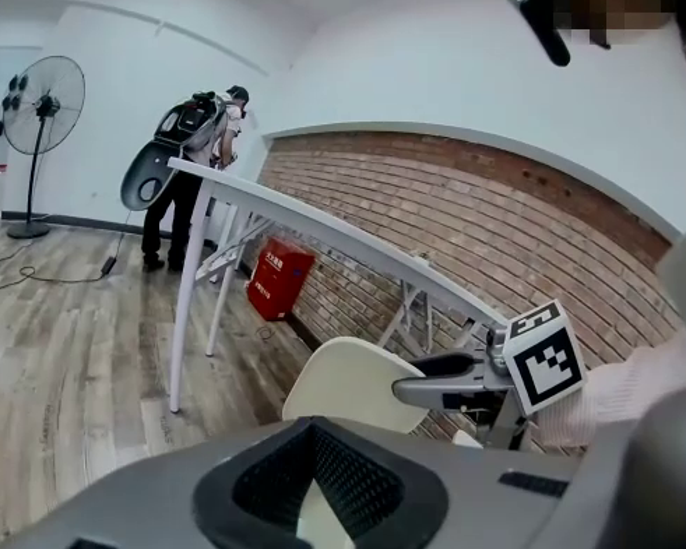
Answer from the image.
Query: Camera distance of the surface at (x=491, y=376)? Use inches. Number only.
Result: 6.8
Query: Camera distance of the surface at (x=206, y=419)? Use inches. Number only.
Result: 20.6
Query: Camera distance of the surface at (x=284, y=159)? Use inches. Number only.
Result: 74.9
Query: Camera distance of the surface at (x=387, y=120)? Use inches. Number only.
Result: 42.3
